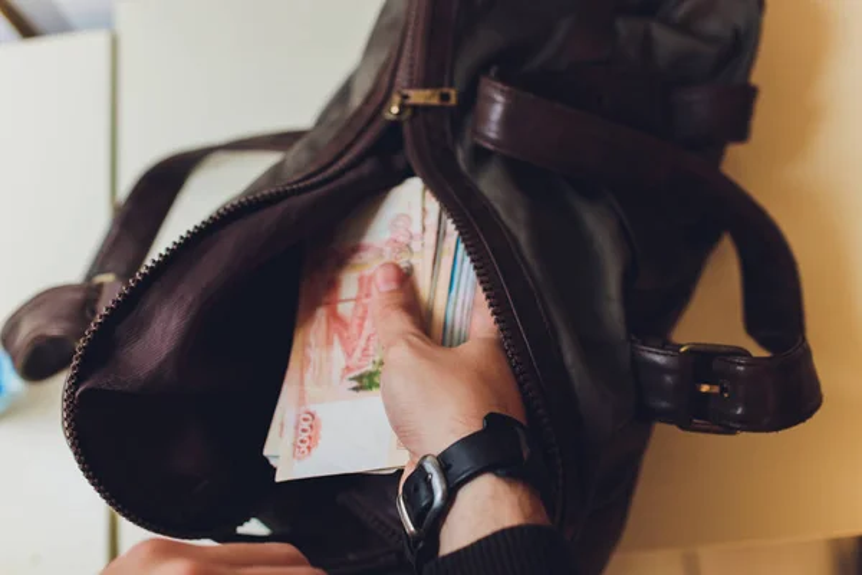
(1) how long the watch strap buckle located at (436,499) in real life
Tell me briefly.
Solution: 0.035 metres.
(2) Tell me the distance between the camera and the banknote located at (345,344). Tell me briefly.
Solution: Close to 0.563 metres.
(3) Length of the banknote located at (345,344)? Answer in a sentence.
Solution: I'd say 0.146 metres.
(4) Guess the length of the strap buckle located at (708,385). Tell me briefly.
Solution: Best guess, 0.040 metres.
(5) Now determine: the leather strap located at (737,213) or the wristwatch, which is farther from the camera? Answer in a sentence.
Solution: The leather strap, it's more distant.
